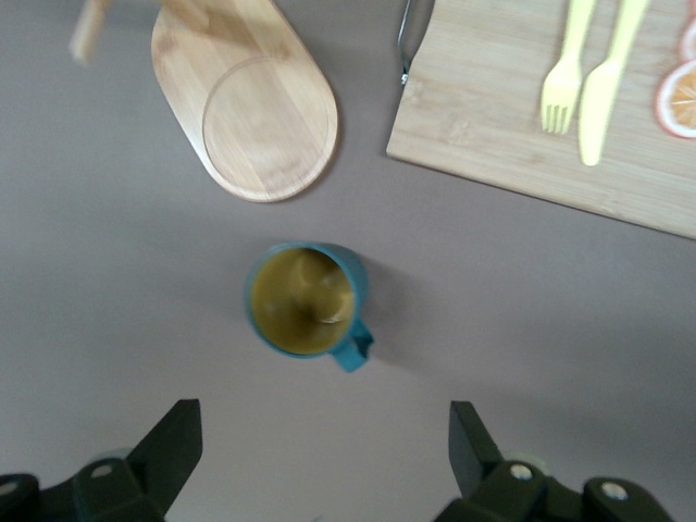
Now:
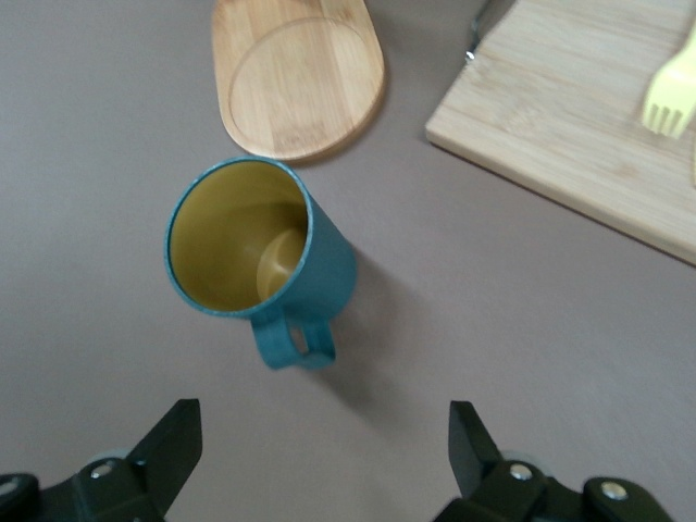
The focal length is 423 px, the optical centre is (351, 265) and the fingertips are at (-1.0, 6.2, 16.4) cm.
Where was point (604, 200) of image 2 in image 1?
[526, 184]
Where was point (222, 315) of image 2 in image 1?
[311, 357]
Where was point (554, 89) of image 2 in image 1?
[475, 101]
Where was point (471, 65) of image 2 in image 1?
[408, 89]
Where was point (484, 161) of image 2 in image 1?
[437, 168]
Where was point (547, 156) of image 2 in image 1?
[482, 157]
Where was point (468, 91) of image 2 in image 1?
[411, 114]
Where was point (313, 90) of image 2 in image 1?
[280, 131]
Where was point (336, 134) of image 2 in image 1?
[315, 168]
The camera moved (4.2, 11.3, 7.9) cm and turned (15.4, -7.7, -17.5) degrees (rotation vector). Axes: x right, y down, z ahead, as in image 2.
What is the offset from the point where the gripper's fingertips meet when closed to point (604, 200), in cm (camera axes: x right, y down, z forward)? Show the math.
Match in image 1: (526, 184)
Lens distortion: small
Without the rotation = (526, 184) rotated by (-15.4, 7.7, 17.5) degrees = (597, 365)
Shift in y = 365 - 200 = 165 px
Pixels from centre = 365 - 265 = 100 px
Depth = (focal length × move down - pixels from centre × move ahead) / shift = (423 × 11.3 - 100 × 7.9) / 165 = (4779.9 - 790) / 165 = 3989.9 / 165 = 24.2 cm
Right of the camera = (x - centre x) × depth / focal length = (604 - 351) × 24.2 / 423 = 14.5 cm
Down from the camera = (y - centre y) × depth / focal length = (200 - 265) × 24.2 / 423 = -3.7 cm
Offset = (right, down, depth) - fingertips = (14.5, -3.7, 24.2) - (-1.0, 6.2, 16.4) = (15.5, -9.9, 7.8) cm
Between the fingers? no
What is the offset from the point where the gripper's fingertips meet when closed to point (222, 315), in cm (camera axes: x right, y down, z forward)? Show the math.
Match in image 1: (311, 357)
Lens distortion: small
Without the rotation = (311, 357) rotated by (-15.4, 7.7, 17.5) degrees = (320, 474)
Shift in y = 474 - 315 = 159 px
Pixels from centre = 474 - 265 = 209 px
Depth = (focal length × move down - pixels from centre × move ahead) / shift = (423 × 11.3 - 209 × 7.9) / 159 = (4779.9 - 1651.1) / 159 = 3128.8 / 159 = 19.7 cm
Right of the camera = (x - centre x) × depth / focal length = (222 - 351) × 19.7 / 423 = -6.0 cm
Down from the camera = (y - centre y) × depth / focal length = (315 - 265) × 19.7 / 423 = 2.3 cm
Offset = (right, down, depth) - fingertips = (-6.0, 2.3, 19.7) - (-1.0, 6.2, 16.4) = (-5.0, -3.9, 3.3) cm
Between the fingers? no
